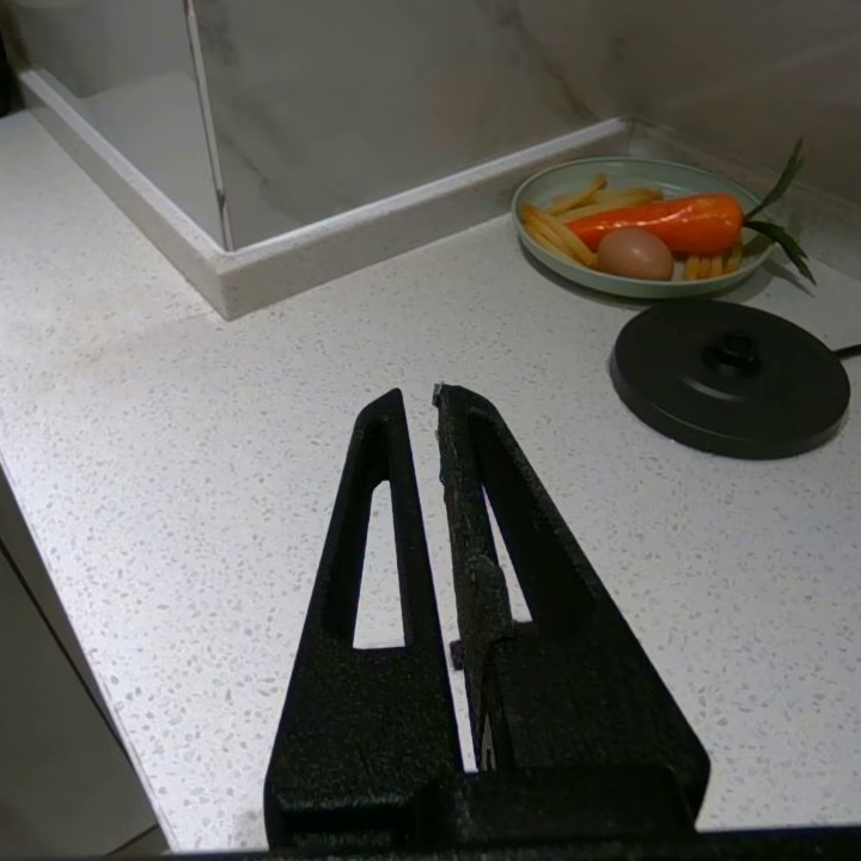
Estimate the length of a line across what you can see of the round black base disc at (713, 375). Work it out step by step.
Actual span: about 13.6 cm
Edges: (615, 347), (844, 412)
Apparent span = sqrt((844 - 615)^2 + (412 - 347)^2) = 238 px
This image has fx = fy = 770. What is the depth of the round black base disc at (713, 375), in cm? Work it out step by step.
Distance from the camera = focal length * actual span / apparent span = 770 * 13.6 / 238 = 44.0 cm
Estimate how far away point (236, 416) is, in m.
0.48
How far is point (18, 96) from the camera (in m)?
0.82
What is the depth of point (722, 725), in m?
0.32
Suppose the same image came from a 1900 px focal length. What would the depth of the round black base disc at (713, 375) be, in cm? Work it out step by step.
Distance from the camera = focal length * actual span / apparent span = 1900 * 13.6 / 238 = 108.6 cm
